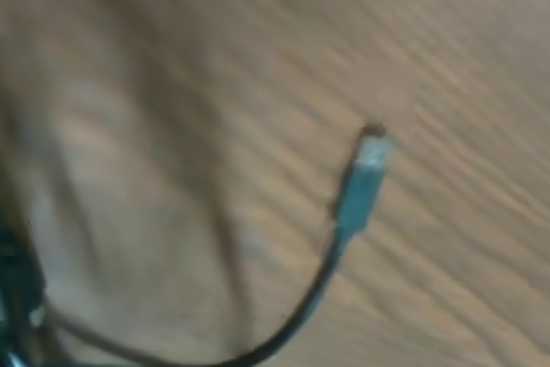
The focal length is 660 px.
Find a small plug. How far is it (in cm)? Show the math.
Location: (363, 176)
Edge pixels: (344, 234), (381, 125)
Span in pixels = sqrt((381 - 344)^2 + (234 - 125)^2) = 115 px
True span ≈ 4.9 cm
Depth = focal length * true span / span in pixels = 660 * 4.9 / 115 = 28.1 cm
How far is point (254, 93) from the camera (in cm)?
24.6
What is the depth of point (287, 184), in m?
0.264
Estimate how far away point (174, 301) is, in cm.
25.6
